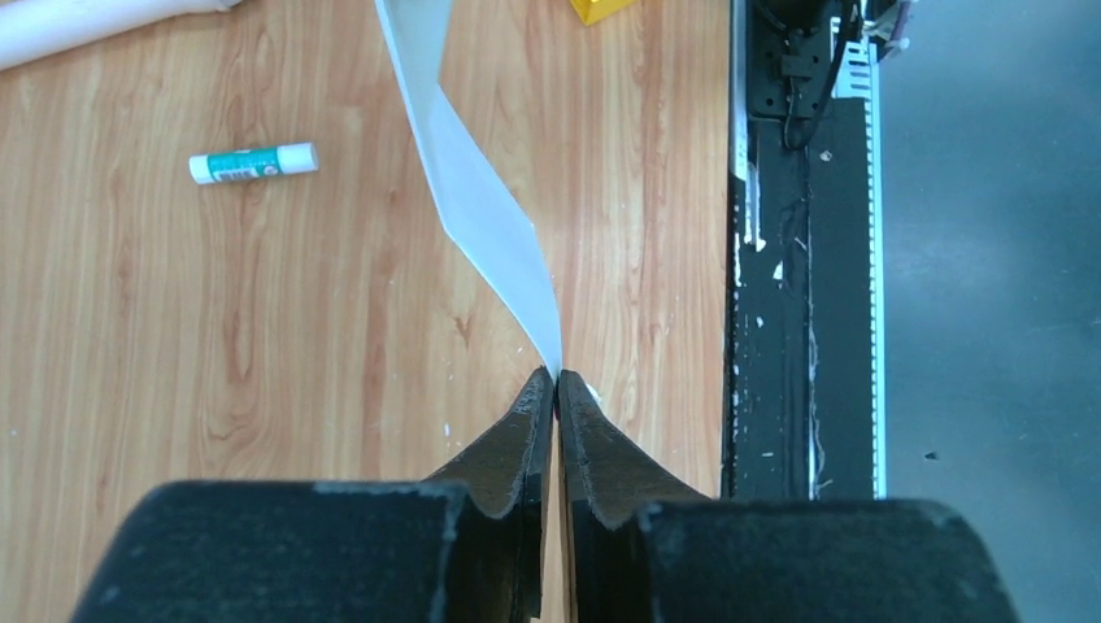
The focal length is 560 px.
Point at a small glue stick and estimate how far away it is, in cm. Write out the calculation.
Position in the image: (288, 158)
Endpoints: (191, 171), (316, 156)
Size in pixels = √((316 − 191)² + (171 − 156)²) = 126 px
Actual size ≈ 8.5 cm
Distance from the camera = focal length × actual size ÷ size in pixels = 560 × 8.5 ÷ 126 = 37.8 cm
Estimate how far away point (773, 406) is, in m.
0.44
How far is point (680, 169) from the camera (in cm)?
44.8
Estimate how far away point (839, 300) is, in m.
0.46
